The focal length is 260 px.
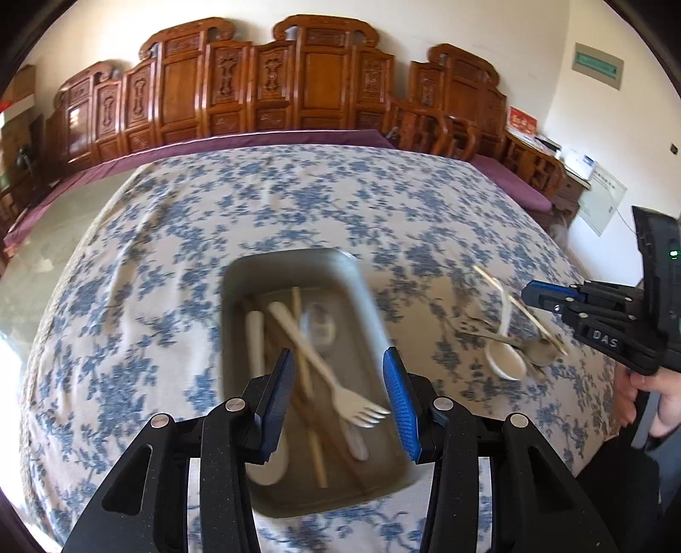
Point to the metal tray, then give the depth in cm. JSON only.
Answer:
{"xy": [238, 297], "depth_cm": 24.1}

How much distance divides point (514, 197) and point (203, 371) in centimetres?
120.8

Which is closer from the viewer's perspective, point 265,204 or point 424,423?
point 424,423

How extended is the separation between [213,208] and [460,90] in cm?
150.7

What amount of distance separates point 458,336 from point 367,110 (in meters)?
1.254

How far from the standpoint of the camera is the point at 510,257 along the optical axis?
380 mm

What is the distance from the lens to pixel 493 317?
0.286m

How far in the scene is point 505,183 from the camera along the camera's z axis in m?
0.932

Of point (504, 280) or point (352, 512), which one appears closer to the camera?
point (352, 512)

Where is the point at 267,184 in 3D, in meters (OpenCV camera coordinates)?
(-0.131, -0.187, 0.430)

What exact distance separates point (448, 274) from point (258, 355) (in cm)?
25.5

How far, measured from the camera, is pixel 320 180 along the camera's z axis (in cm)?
46.1

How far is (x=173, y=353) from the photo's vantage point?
207mm

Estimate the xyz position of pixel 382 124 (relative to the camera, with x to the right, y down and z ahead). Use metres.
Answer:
(0.215, -0.843, 1.134)

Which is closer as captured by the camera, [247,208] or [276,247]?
[276,247]

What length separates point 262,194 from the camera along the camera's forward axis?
405mm

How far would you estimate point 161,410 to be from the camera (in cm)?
17.0

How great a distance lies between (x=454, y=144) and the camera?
0.850 m
